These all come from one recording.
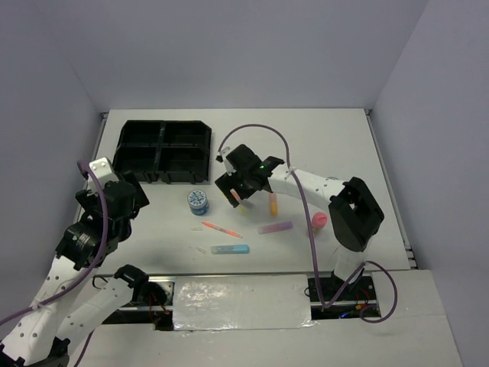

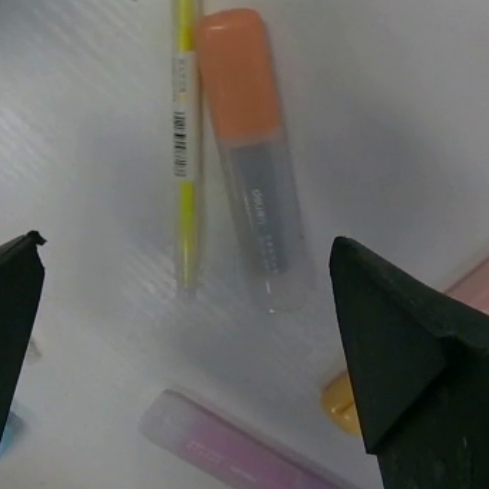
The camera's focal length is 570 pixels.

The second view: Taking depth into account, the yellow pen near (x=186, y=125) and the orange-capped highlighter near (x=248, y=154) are 27 millimeters apart.
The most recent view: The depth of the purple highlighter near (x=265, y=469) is 253 millimeters.
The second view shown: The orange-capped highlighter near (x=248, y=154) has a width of 26 millimeters.
